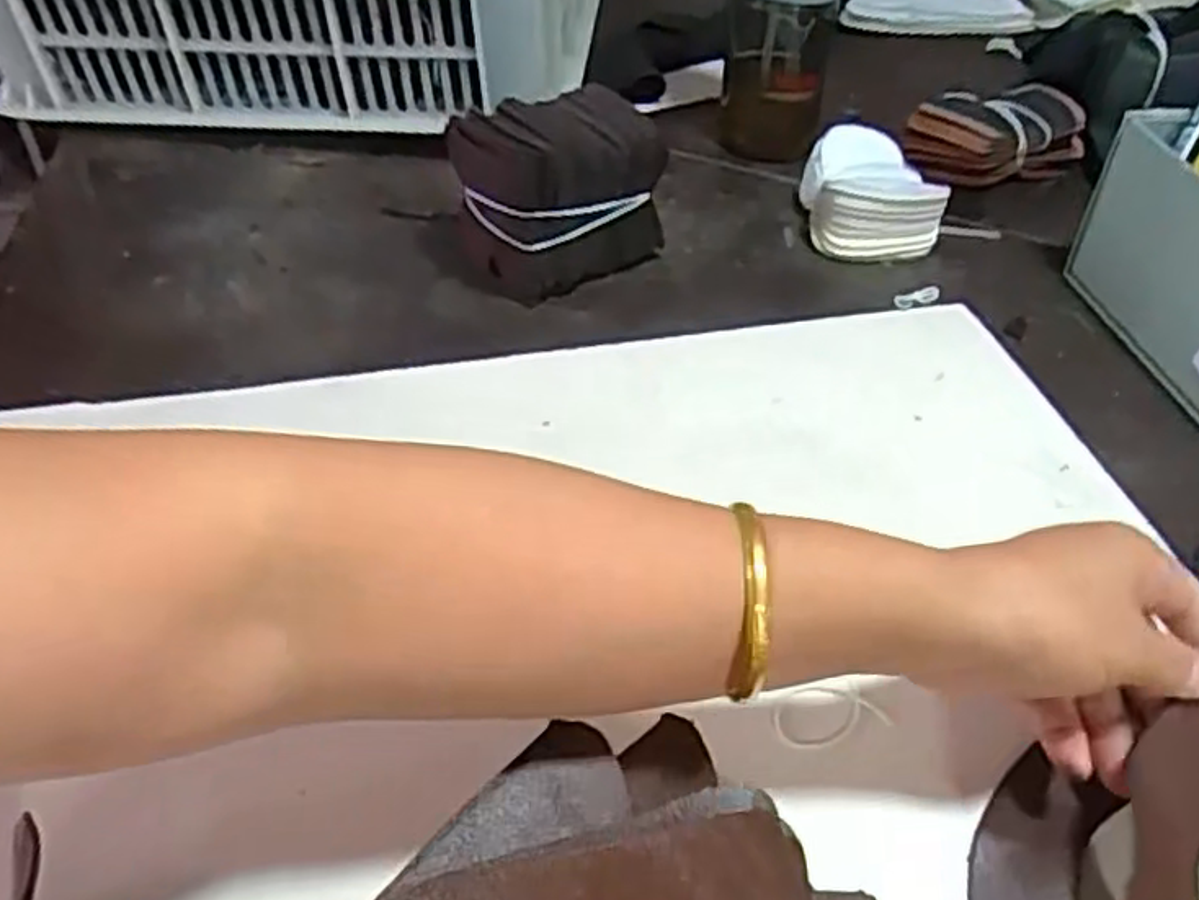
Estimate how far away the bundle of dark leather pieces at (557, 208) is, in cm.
61.4
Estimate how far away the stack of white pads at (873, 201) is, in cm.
69.2
